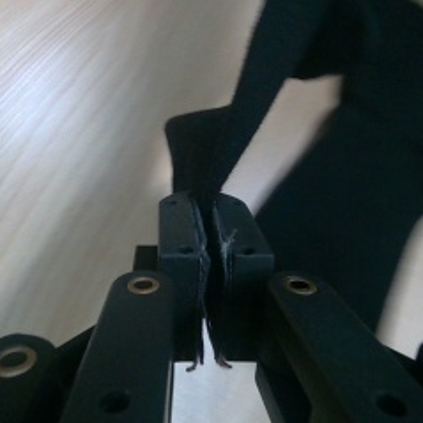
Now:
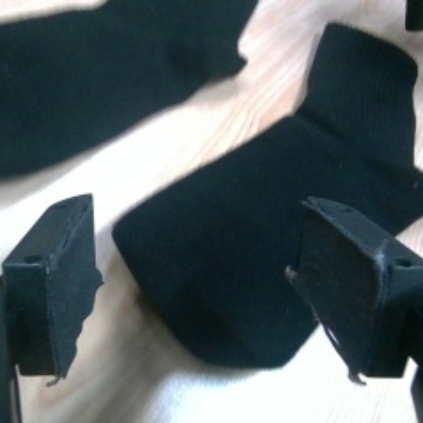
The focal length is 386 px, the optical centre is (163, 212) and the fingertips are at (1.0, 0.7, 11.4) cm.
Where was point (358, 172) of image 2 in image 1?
[401, 153]
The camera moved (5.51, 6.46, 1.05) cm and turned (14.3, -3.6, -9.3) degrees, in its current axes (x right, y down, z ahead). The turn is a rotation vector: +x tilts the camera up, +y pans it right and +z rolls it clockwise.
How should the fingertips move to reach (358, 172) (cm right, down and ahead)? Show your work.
Same point in image 1: (401, 153)
Lens distortion: small
Without the rotation = (401, 153) rotated by (-14.3, 3.6, 9.3) degrees = (436, 292)
Disparity in y = 292 - 172 = 120 px
Pixels from centre = 292 - 212 = 80 px
Depth = (focal length × move down - pixels from centre × move ahead) / disparity = (386 × 6.46 - 80 × 1.05) / 120 = (2493.56 - 84) / 120 = 2409.56 / 120 = 20.1 cm
Right of the camera = (x - centre x) × depth / focal length = (358 - 163) × 20.1 / 386 = 10.2 cm
Down from the camera = (y - centre y) × depth / focal length = (172 - 212) × 20.1 / 386 = -2.1 cm
From the fingertips = (right, down, depth) - fingertips = (10.2, -2.1, 20.1) - (1.0, 0.7, 11.4) = (9.2, -2.8, 8.7) cm
Is that point where the fingertips would close? no
